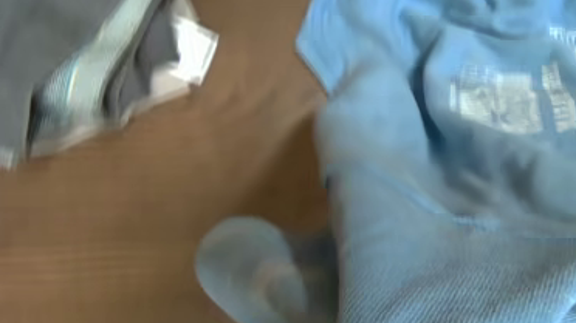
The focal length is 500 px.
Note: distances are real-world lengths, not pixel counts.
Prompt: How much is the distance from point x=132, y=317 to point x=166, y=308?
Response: 2.8 centimeters

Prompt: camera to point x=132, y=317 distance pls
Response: 41.4 centimeters

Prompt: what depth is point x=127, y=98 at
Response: 36.2 centimeters

